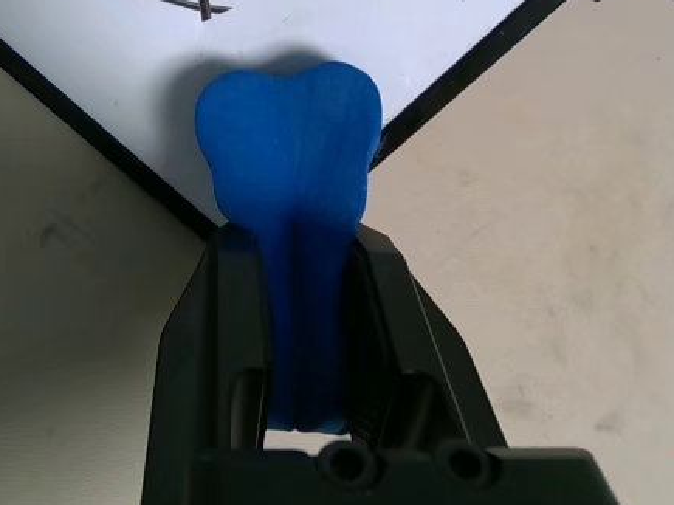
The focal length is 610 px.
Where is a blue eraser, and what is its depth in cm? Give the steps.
Location: (287, 143)
Edges: (288, 76), (288, 429)
Apparent size = 429 - 76 = 353 px
Actual size ≈ 7.0 cm
Distance from the camera = focal length · actual size / apparent size = 610 · 7.0 / 353 = 12.1 cm
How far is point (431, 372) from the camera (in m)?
0.088
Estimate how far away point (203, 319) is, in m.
0.095
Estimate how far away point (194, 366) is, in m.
0.087
